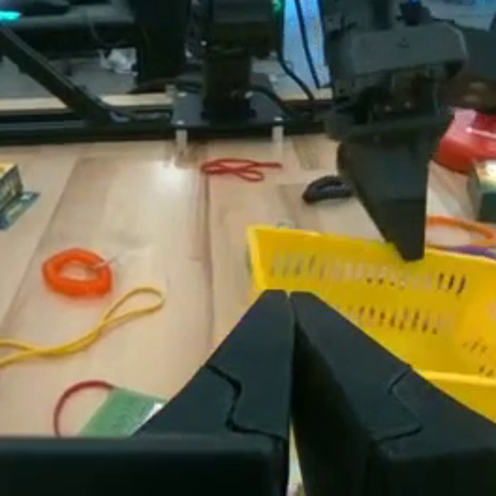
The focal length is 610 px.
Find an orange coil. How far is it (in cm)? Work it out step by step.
Location: (76, 256)
Opposite edges: (42, 272), (109, 272)
Size in pixels = 109 − 42 = 67 px
Actual size ≈ 4.9 cm
Distance from the camera = focal length × actual size / size in pixels = 610 × 4.9 / 67 = 44.6 cm
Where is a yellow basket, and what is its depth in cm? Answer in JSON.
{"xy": [446, 309], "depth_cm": 34.7}
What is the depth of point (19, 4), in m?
1.082
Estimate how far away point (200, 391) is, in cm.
6.8
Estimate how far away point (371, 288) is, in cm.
34.5
